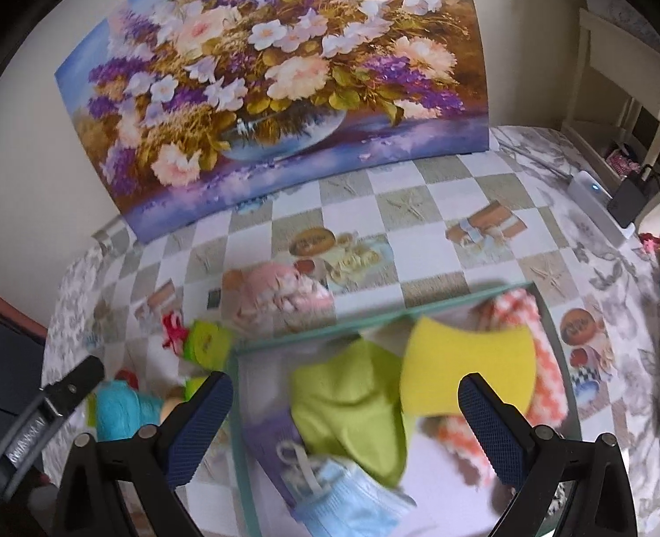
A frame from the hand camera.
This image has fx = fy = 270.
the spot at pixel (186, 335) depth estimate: 27.0 centimetres
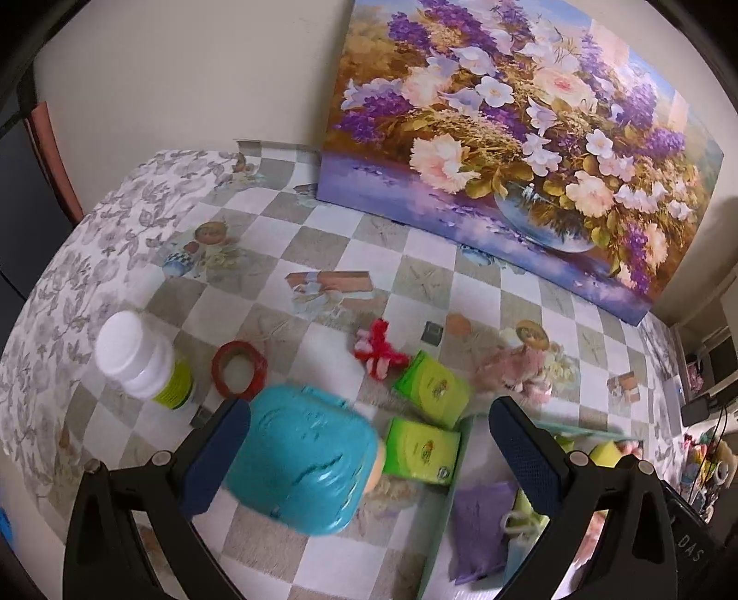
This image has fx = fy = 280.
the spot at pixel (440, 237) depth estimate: 36.7 centimetres
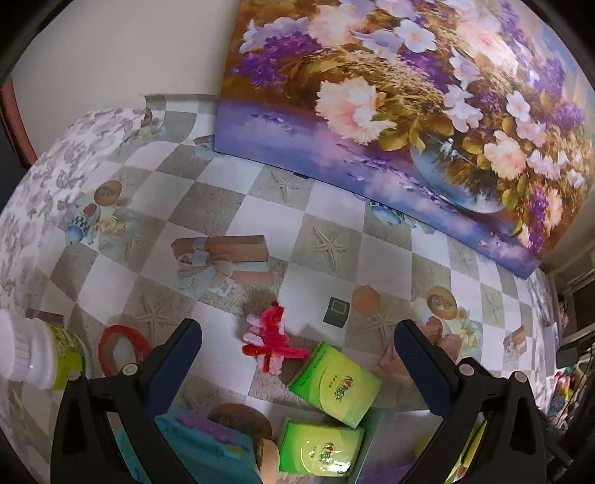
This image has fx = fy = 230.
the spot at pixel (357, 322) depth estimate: 19.9 centimetres
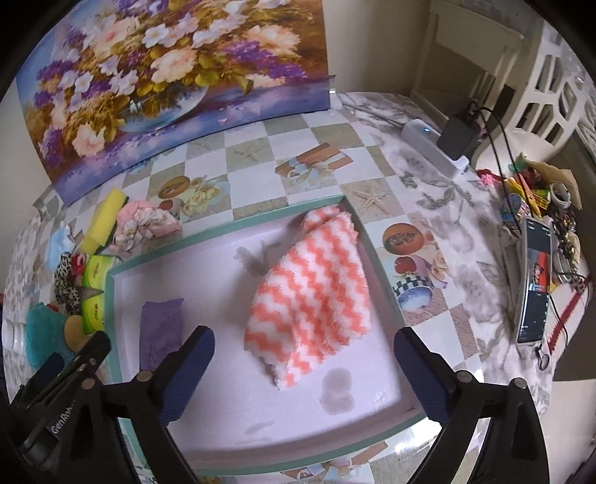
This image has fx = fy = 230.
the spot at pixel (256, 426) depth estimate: 17.0 centimetres
